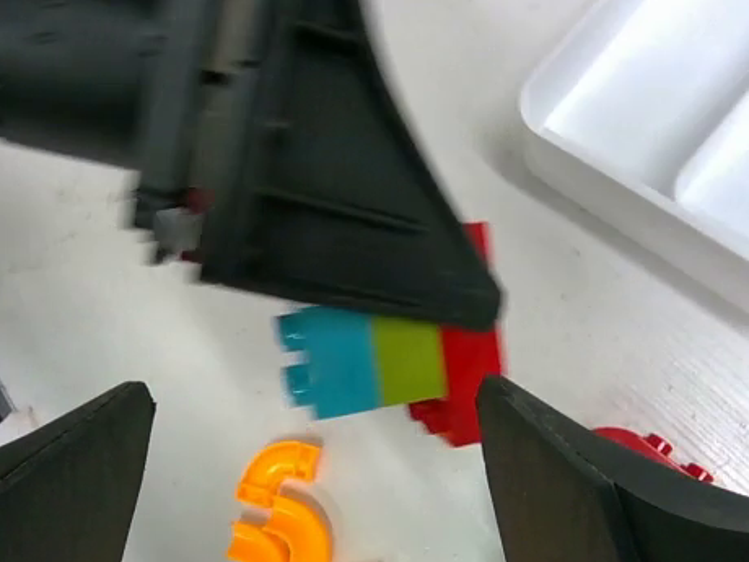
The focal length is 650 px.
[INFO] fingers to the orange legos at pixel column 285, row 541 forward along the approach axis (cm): 2.2
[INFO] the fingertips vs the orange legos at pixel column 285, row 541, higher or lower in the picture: higher
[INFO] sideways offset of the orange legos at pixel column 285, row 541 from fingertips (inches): left by 0.6
